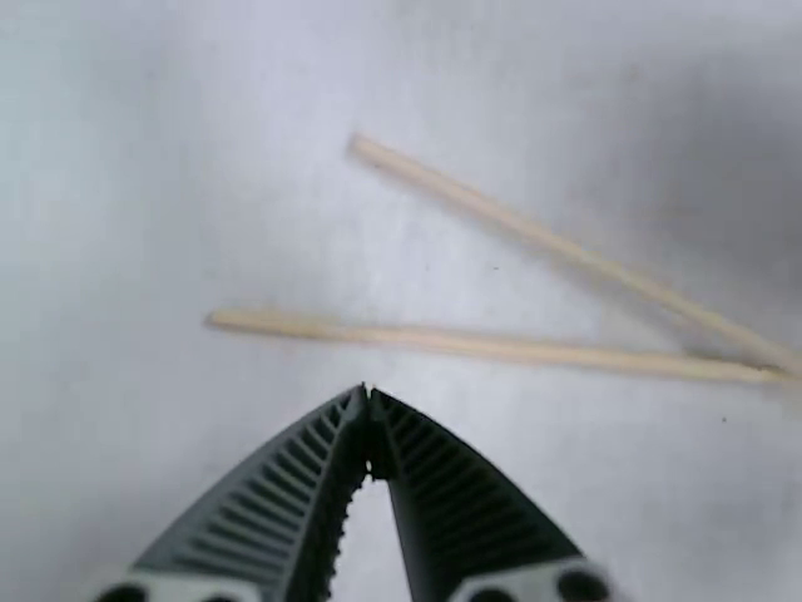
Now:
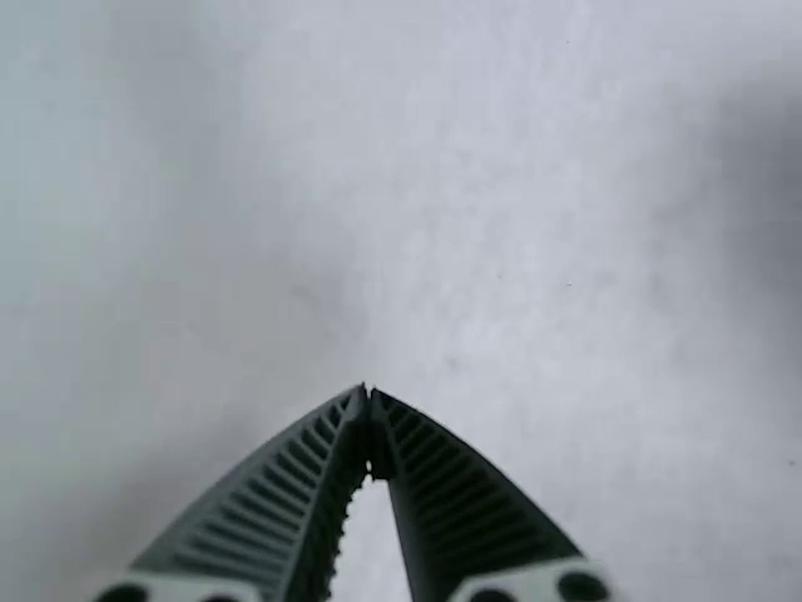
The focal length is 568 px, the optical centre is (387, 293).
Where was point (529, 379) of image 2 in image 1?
[469, 363]
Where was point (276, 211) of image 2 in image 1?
[207, 224]
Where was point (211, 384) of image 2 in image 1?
[162, 401]
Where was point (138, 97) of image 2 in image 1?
[60, 126]
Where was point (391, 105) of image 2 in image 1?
[309, 108]
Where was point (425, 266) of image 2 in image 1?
[358, 263]
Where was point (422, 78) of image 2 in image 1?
[336, 77]
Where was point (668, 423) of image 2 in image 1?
[608, 391]
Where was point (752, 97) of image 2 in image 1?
[662, 61]
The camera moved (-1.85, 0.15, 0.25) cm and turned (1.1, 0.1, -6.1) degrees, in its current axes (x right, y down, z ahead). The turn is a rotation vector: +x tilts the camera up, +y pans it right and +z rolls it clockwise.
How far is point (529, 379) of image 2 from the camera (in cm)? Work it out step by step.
Match in image 1: (469, 363)
Lens distortion: small
Corrected for the turn = (469, 363) rotated by (-1.1, -0.1, 6.1) degrees = (460, 382)
Shift in x = 460 - 529 = -69 px
Pixels from centre = 460 - 387 = 73 px
Depth = (focal length * move right - pixels from centre * move ahead) / shift = (568 * (-1.85) - 73 * 0.25) / (-69) = (-1050.8 - 18.25) / (-69) = -1069.05 / (-69) = 15.5 cm
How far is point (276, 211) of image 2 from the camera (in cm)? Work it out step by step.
Match in image 1: (207, 224)
Lens distortion: small
Corrected for the turn = (207, 224) rotated by (-1.1, -0.1, 6.1) degrees = (214, 216)
Shift in x = 214 - 276 = -62 px
Pixels from centre = 214 - 387 = -173 px
Depth = (focal length * move right - pixels from centre * move ahead) / shift = (568 * (-1.85) - (-173) * 0.25) / (-62) = (-1050.8 - (-43.25)) / (-62) = -1007.55 / (-62) = 16.3 cm
